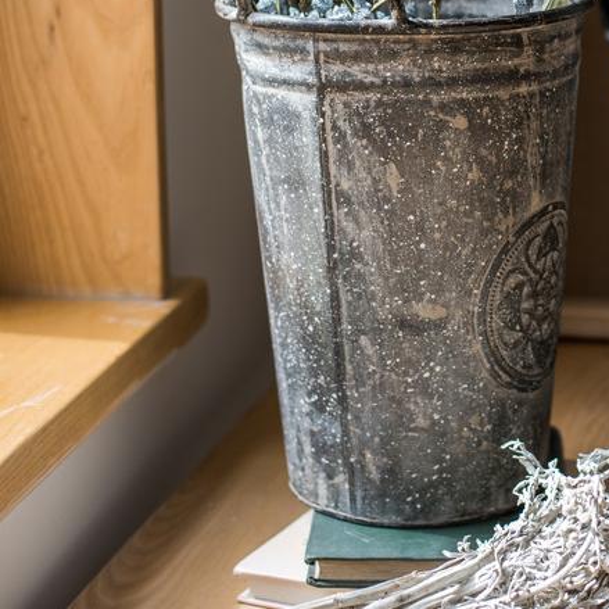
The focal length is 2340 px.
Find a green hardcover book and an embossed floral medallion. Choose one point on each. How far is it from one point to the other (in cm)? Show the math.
Green hardcover book: at (379, 548), depth: about 132.5 cm
Embossed floral medallion: at (525, 301), depth: about 133.4 cm
Gap in the image plane: about 16.2 cm
Depth gap = 133.4 - 132.5 = 0.9 cm
Total distance = sqrt(gap in the image plane^2 + depth gap^2) = sqrt(16.2^2 + 0.9^2) = 16.2 cm
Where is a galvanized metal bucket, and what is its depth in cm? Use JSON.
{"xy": [415, 232], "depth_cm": 129.6}
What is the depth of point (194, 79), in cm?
154.9
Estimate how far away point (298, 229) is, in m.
1.313
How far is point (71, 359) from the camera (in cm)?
135.7
